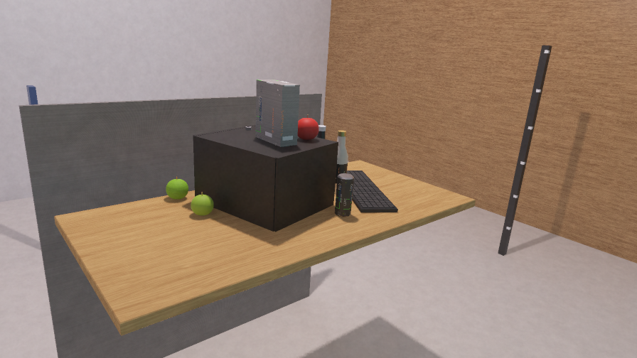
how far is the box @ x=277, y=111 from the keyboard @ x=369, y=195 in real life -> about 0.48 metres
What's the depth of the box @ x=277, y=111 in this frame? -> about 1.29 metres
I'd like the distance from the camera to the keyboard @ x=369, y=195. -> about 1.56 metres
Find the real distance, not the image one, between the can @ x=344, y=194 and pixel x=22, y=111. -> about 1.09 metres
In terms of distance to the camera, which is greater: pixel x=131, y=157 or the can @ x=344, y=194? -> pixel x=131, y=157
